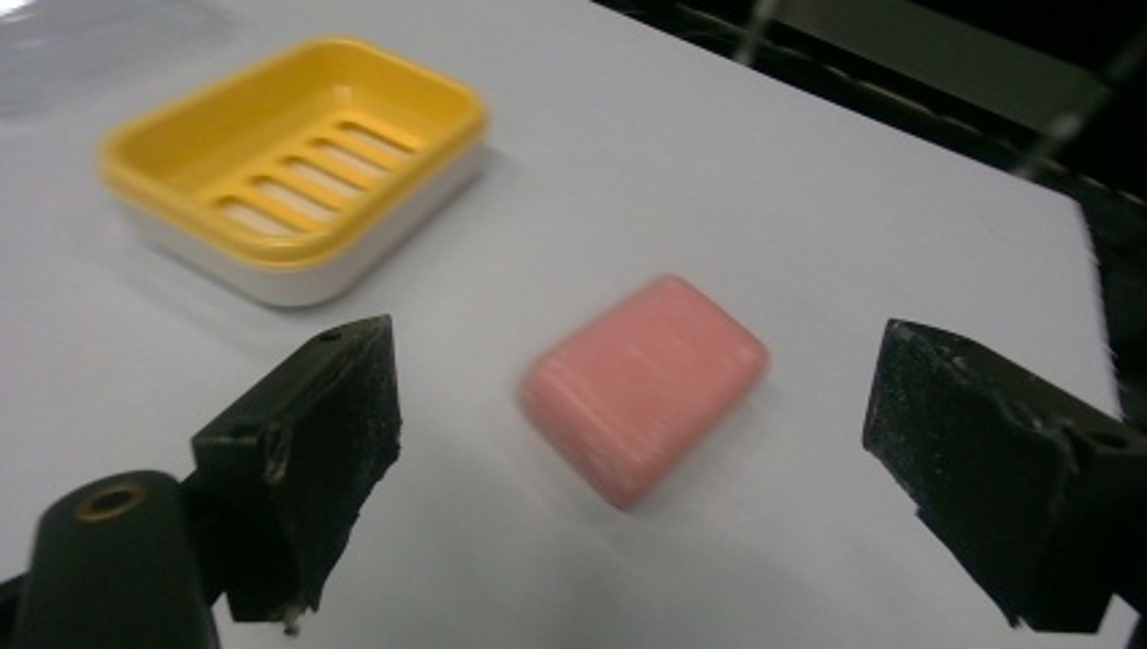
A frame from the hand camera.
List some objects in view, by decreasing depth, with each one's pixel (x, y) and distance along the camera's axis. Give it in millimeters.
1. yellow soap dish: [288, 179]; 239 mm
2. pink soap bar: [637, 388]; 184 mm

